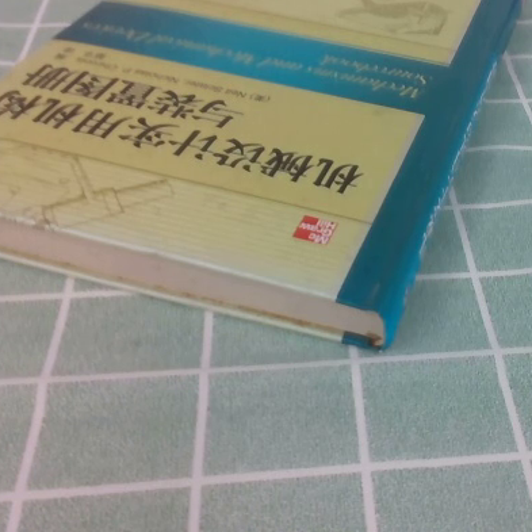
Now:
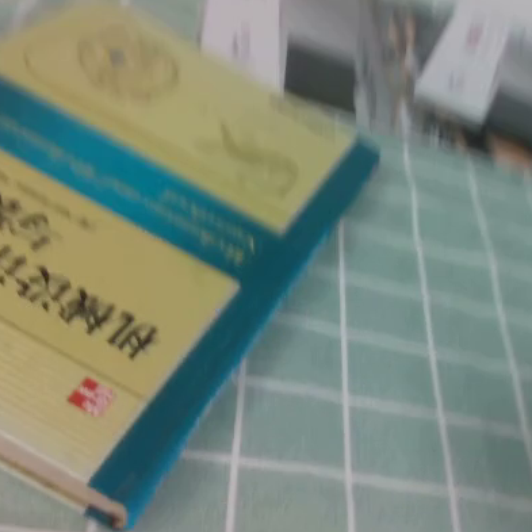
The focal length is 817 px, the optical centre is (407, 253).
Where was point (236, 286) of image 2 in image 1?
[420, 117]
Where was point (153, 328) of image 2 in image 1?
[353, 166]
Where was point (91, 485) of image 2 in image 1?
[340, 301]
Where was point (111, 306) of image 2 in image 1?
[308, 157]
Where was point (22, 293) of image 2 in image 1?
[222, 162]
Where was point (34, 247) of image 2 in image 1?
[220, 125]
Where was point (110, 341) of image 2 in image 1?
[316, 184]
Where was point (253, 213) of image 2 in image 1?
[415, 54]
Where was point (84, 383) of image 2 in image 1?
[304, 220]
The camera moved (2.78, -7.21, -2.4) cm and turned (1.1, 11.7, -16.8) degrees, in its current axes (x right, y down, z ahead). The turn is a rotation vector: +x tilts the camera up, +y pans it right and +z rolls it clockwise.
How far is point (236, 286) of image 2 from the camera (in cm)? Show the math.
In image 1: (420, 117)
Lens distortion: small
Without the rotation = (420, 117) rotated by (-1.1, -11.7, 16.8) degrees = (291, 116)
Disparity in y = 116 − 286 = -170 px
Pixels from centre = 116 − 253 = -137 px
Depth = (focal length × move down − pixels from centre × move ahead) / disparity = (817 × (-7.21) − (-137) × (-2.4)) / (-170) = (-5890.57 − 328.8) / (-170) = -6219.37 / (-170) = 36.6 cm
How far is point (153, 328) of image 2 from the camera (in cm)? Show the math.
In image 1: (353, 166)
Lens distortion: small
Without the rotation = (353, 166) rotated by (-1.1, -11.7, 16.8) degrees = (210, 142)
Disparity in y = 142 − 328 = -186 px
Pixels from centre = 142 − 253 = -111 px
Depth = (focal length × move down − pixels from centre × move ahead) / disparity = (817 × (-7.21) − (-111) × (-2.4)) / (-186) = (-5890.57 − 266.4) / (-186) = -6156.97 / (-186) = 33.1 cm
